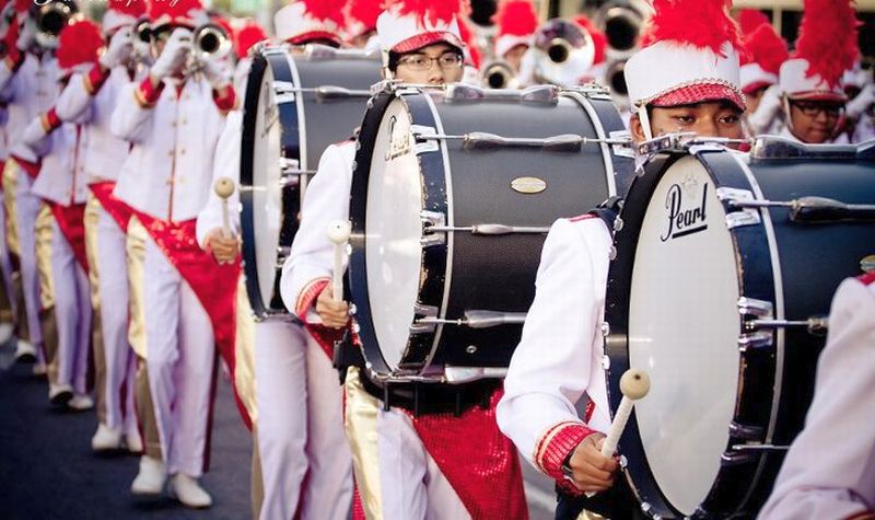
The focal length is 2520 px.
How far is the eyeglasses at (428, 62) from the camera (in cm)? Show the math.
Edge pixels: (397, 63), (463, 60)
Real span ≈ 21.5 cm
Apparent span = √((463 - 397)² + (63 - 60)²) = 66 px
Depth = focal length × real span / apparent span = 2520 × 21.5 / 66 = 820.9 cm
